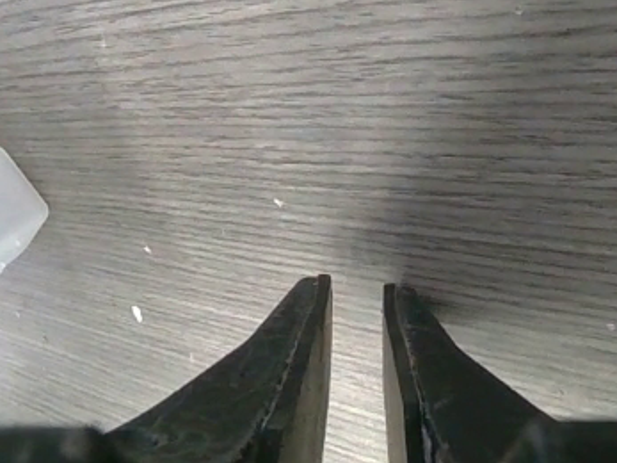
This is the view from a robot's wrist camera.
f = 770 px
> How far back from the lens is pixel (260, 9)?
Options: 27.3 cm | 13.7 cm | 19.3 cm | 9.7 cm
13.7 cm
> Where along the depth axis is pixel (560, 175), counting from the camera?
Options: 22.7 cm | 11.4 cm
11.4 cm
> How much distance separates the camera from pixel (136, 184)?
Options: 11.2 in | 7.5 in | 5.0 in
7.5 in
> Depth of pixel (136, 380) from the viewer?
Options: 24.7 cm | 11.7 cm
24.7 cm
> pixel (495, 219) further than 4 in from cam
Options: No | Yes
Yes
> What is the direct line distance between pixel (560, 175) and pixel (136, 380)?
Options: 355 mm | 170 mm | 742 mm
170 mm
